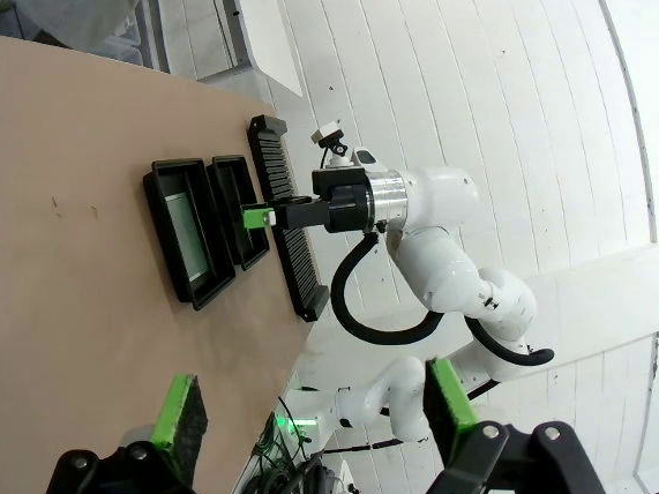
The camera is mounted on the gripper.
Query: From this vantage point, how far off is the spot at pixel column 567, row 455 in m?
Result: About 0.08 m.
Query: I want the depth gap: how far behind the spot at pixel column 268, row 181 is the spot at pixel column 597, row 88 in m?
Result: About 0.89 m.
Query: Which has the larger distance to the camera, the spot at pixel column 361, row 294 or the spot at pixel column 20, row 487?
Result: The spot at pixel column 361, row 294.
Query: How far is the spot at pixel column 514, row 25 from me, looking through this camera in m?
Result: About 1.78 m.
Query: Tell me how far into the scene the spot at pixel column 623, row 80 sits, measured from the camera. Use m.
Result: About 1.73 m.
